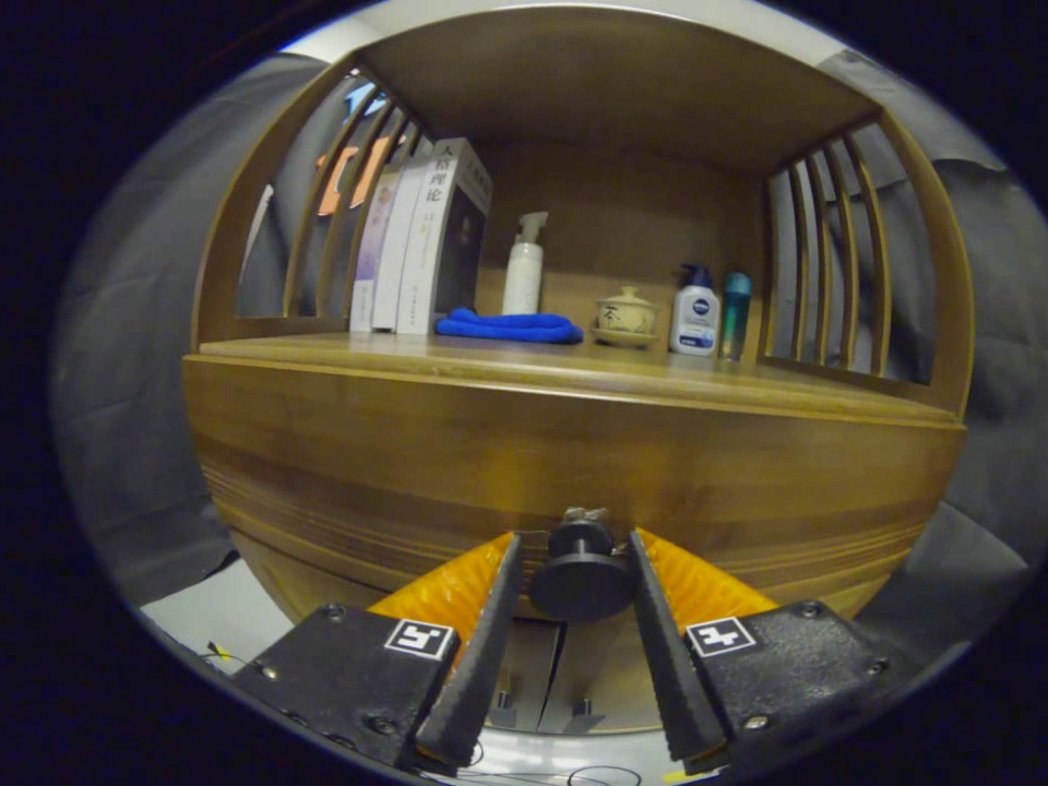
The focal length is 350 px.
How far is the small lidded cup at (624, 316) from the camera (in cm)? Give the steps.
Physical size: about 7.1 cm
Edge pixels: (597, 313), (657, 320)
Apparent size = sqrt((657 - 597)^2 + (320 - 313)^2) = 60 px
Depth = focal length * physical size / apparent size = 350 * 7.1 / 60 = 41.4 cm
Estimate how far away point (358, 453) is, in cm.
12.7
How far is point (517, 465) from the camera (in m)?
0.127
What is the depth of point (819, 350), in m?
0.317
